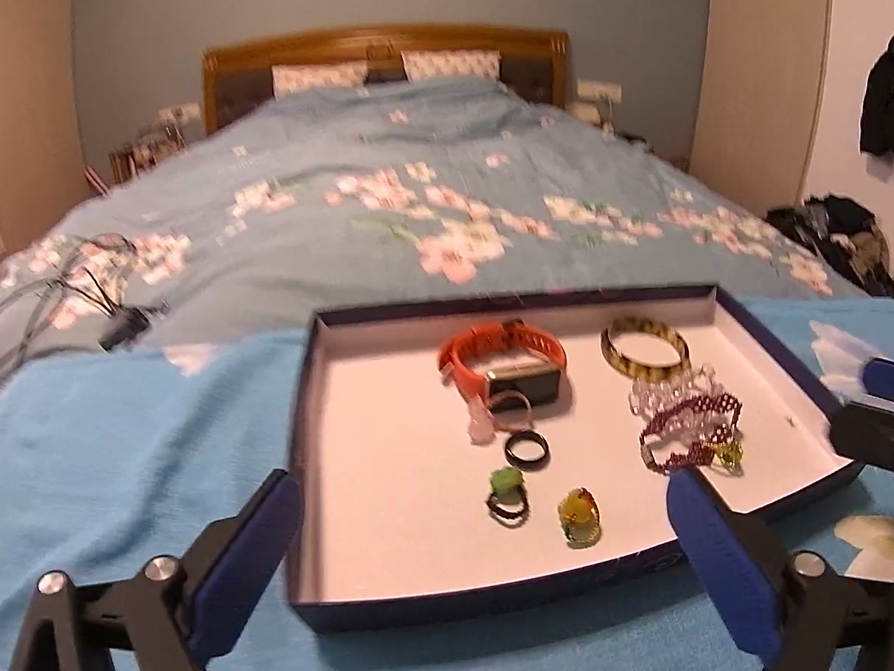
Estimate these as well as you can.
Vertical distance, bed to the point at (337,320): 2 cm
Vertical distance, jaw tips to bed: 7 cm
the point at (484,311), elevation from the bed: 2 cm
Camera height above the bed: 18 cm
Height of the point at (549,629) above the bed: 0 cm
